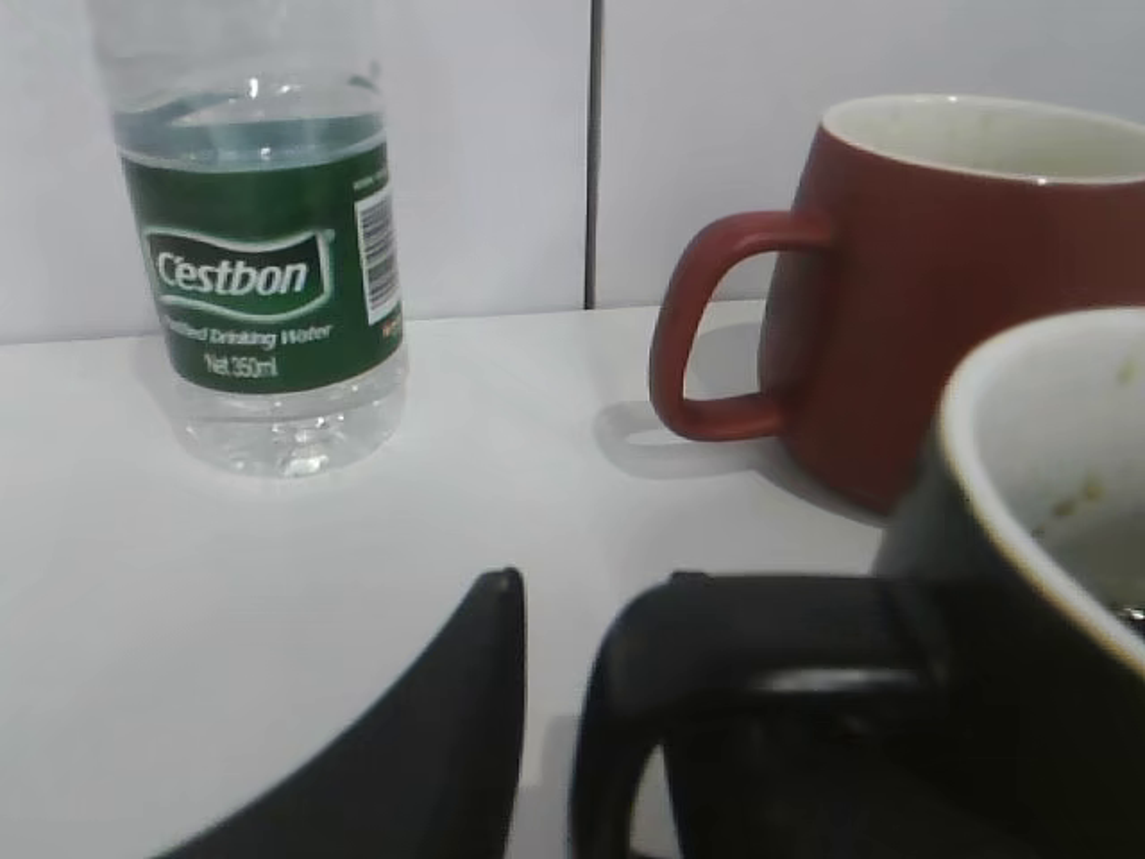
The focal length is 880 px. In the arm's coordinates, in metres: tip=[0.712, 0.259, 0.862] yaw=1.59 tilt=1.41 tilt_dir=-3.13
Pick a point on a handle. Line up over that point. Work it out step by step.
Handle: at (716, 691)
Where the gripper would land: (585, 843)
Gap right in the image: about 0.009 m
Gap up in the image: about -0.030 m (measured in the arm's xy plane; from this camera angle, the point appears above the landing spot)
Image right, in the arm's axes = (cos(yaw), sin(yaw)) = (cos(1.59), sin(1.59)) = (-0.019, 1.000)
Image up, in the arm's axes = (-sin(yaw), cos(yaw)) = (-1.000, -0.019)
Move = gap right * image right + gap up * image up = 0.009 * (-0.019, 1.000) + (-0.030) * (-1.000, -0.019) = (0.030, 0.010) m
Goal = tip + move = (0.712, 0.259) + (0.030, 0.010) = (0.742, 0.269) m
Distance to move = sqrt(0.030^2 + 0.010^2) = 0.032 m
Lined up before the move (within 0.02 m)? 0.032 >= 0.02, so no
